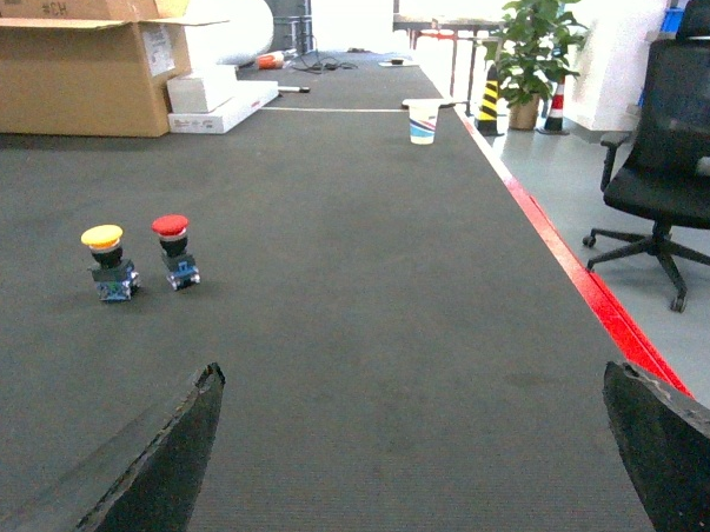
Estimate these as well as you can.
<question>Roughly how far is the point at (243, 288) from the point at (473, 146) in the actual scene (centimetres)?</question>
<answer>72.5 centimetres.</answer>
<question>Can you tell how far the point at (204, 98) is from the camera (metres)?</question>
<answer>1.148 metres.</answer>
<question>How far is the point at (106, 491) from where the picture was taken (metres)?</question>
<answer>0.065 metres.</answer>
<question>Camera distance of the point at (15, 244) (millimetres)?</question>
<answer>656 millimetres.</answer>
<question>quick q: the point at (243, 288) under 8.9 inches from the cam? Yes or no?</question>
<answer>No.</answer>
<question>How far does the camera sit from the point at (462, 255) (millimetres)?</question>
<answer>629 millimetres.</answer>
